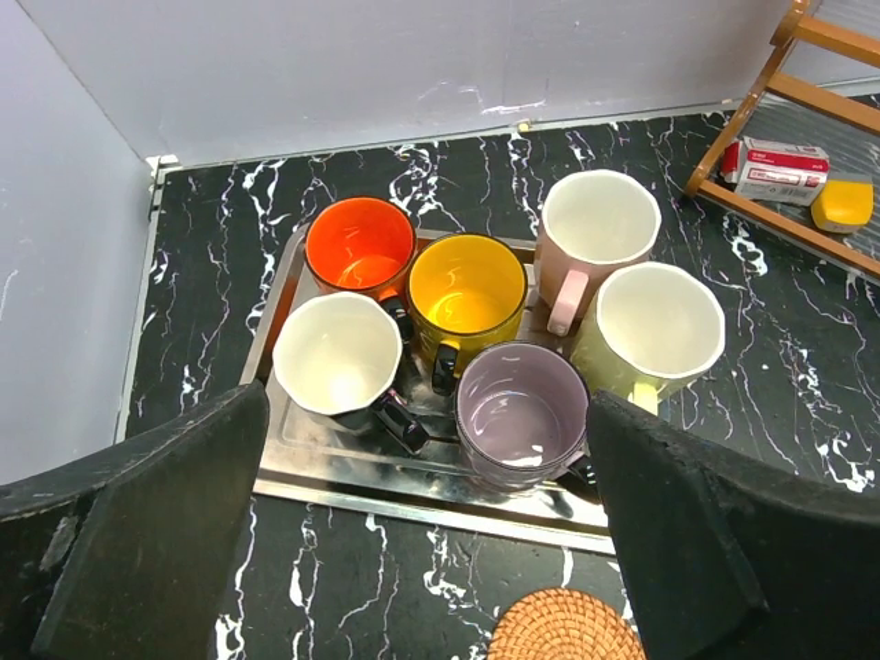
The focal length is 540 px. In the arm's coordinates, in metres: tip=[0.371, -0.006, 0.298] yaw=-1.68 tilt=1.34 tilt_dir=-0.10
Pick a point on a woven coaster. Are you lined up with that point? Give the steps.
Woven coaster: pixel (557, 624)
Going straight down, the gripper lands at: (443, 531)
Gap right in the picture ≈ 0.078 m
Gap up in the picture ≈ -0.062 m
Picture right, in the arm's axes = (cos(yaw), sin(yaw)) = (cos(-1.68), sin(-1.68)) = (-0.109, -0.994)
Picture up, in the arm's axes = (-sin(yaw), cos(yaw)) = (0.994, -0.109)
Move = gap right * picture right + gap up * picture up = 0.078 * (-0.109, -0.994) + (-0.062) * (0.994, -0.109) = (-0.070, -0.071) m
Target = tip + move = (0.371, -0.006) + (-0.070, -0.071) = (0.301, -0.077) m
Distance to move = sqrt((-0.070)^2 + (-0.071)^2) = 0.100 m
Lined up (within 0.02 m)? 0.100 >= 0.02, so no
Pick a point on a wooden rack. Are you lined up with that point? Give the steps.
Wooden rack: pixel (795, 28)
Going straight down, the gripper lands at: (443, 531)
Gap right in the picture ≈ 0.259 m
Gap up in the picture ≈ 0.322 m
Picture right, in the arm's axes = (cos(yaw), sin(yaw)) = (cos(-1.68), sin(-1.68)) = (-0.109, -0.994)
Picture up, in the arm's axes = (-sin(yaw), cos(yaw)) = (0.994, -0.109)
Move = gap right * picture right + gap up * picture up = 0.259 * (-0.109, -0.994) + 0.322 * (0.994, -0.109) = (0.292, -0.293) m
Target = tip + move = (0.371, -0.006) + (0.292, -0.293) = (0.663, -0.299) m
Distance to move = sqrt(0.292^2 + (-0.293)^2) = 0.414 m
Lined up (within 0.02 m)? 0.414 >= 0.02, so no
